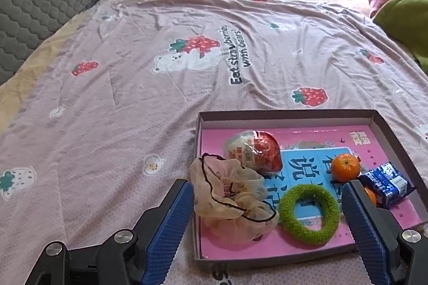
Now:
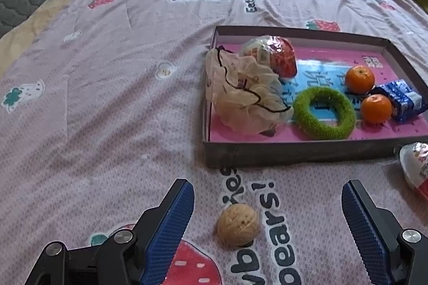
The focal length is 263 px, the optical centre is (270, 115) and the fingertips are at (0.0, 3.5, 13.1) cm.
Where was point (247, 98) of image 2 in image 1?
[233, 212]
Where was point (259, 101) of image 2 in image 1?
[245, 213]
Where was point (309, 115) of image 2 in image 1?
[294, 222]
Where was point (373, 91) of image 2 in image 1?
[358, 179]
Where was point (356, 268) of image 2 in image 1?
out of view
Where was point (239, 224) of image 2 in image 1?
out of view
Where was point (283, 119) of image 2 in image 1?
[269, 226]
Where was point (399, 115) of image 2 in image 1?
[384, 203]
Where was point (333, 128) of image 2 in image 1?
[317, 232]
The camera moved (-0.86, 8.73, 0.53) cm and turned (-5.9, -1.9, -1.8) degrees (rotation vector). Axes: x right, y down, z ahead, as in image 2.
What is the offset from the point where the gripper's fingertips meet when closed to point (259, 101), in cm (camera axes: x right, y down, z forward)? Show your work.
Match in image 1: (245, 213)
Lens distortion: small
With the camera's turn undone = (245, 213) rotated by (5.9, 1.9, 1.8) degrees = (252, 182)
Disparity in y = 182 - 101 = 81 px
Pixels from centre = 182 - 115 = 67 px
Depth = (focal length * move down - pixels from centre * move ahead) / disparity = (263 * 8.73 - 67 * 0.53) / 81 = (2295.99 - 35.51) / 81 = 2260.48 / 81 = 27.9 cm
Right of the camera = (x - centre x) * depth / focal length = (259 - 270) * 27.9 / 263 = -1.2 cm
Down from the camera = (y - centre y) * depth / focal length = (101 - 115) * 27.9 / 263 = -1.5 cm
Offset = (right, down, depth) - fingertips = (-1.2, -1.5, 27.9) - (0.0, 3.5, 13.1) = (-1.2, -5.0, 14.8) cm
Between the fingers? no
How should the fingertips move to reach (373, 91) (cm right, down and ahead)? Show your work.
Match in image 1: (358, 179)
Lens distortion: too large to triangulate
Depth by eye ~ 33.1 cm
Right of the camera ~ 13.7 cm
Down from the camera ~ -3.1 cm
Offset = (right, down, depth) - fingertips = (13.7, -3.1, 33.1) - (0.0, 3.5, 13.1) = (13.7, -6.6, 20.0) cm
Between the fingers? no
